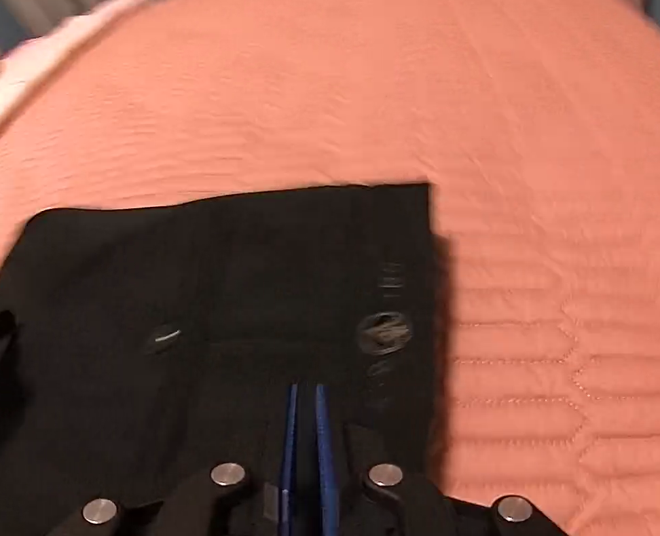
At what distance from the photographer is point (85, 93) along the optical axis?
1.752 feet

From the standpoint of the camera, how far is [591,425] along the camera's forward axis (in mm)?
133

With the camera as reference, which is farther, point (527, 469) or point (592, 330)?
point (592, 330)

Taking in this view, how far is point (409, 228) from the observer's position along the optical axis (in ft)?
0.591

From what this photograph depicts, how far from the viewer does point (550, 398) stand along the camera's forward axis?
0.144 m

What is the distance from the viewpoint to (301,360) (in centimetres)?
15.7

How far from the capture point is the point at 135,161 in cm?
33.1

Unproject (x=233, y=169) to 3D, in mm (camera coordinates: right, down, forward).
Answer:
(-67, -69, 282)

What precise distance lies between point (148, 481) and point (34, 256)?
0.213 m

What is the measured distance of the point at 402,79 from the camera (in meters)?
0.314

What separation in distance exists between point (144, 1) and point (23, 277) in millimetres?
1249

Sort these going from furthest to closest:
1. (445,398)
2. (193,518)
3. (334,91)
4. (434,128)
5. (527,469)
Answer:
(334,91) → (434,128) → (445,398) → (527,469) → (193,518)

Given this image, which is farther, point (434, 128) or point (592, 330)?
point (434, 128)

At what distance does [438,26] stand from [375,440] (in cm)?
42.4

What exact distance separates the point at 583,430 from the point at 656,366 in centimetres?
4.9

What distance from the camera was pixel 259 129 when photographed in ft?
1.013

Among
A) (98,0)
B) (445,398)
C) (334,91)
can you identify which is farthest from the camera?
(98,0)

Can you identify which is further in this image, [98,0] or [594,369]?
[98,0]

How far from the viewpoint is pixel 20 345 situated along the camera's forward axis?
0.207 metres

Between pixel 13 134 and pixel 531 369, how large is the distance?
2.609 ft

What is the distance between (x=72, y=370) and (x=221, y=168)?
17.1 centimetres

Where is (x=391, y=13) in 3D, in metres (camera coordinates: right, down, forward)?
(0.076, -0.303, 0.425)

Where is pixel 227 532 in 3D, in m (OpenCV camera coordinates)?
(-0.018, 0.049, 0.064)
